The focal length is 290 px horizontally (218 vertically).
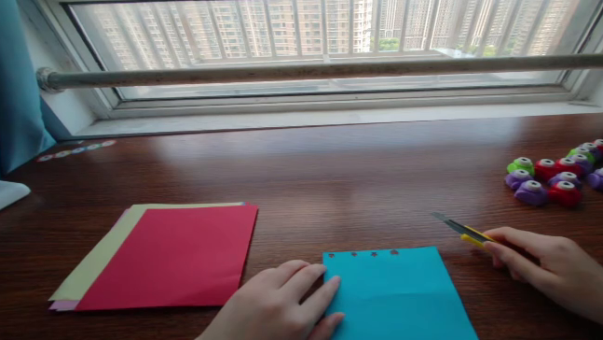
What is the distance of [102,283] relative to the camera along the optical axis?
0.327m

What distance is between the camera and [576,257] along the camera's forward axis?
246 millimetres

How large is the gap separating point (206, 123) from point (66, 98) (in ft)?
0.970

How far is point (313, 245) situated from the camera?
13.73 inches

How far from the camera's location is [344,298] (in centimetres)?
29.4

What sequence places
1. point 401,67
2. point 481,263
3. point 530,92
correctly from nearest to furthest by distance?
1. point 481,263
2. point 401,67
3. point 530,92

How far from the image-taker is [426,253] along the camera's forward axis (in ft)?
1.063

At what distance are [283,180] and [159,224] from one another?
0.176 metres

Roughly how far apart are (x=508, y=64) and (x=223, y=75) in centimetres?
55.9

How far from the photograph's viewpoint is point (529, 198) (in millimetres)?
369

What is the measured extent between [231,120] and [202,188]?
26.4 cm

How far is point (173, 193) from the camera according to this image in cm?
45.5

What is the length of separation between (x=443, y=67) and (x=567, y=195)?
0.346 meters

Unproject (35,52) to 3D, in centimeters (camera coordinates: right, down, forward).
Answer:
(-51.4, -29.9, 55.0)

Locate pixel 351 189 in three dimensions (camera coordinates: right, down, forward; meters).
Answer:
(0.072, 0.035, 0.422)

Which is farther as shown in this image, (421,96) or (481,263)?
(421,96)

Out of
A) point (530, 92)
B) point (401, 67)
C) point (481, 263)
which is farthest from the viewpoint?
point (530, 92)

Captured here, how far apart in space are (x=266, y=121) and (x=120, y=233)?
0.380 meters

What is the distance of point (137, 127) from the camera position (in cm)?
65.3

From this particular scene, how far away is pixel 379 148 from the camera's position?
1.736ft

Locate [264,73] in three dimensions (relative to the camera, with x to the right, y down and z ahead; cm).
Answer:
(-7.1, -24.2, 53.1)

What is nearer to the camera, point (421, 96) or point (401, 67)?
point (401, 67)
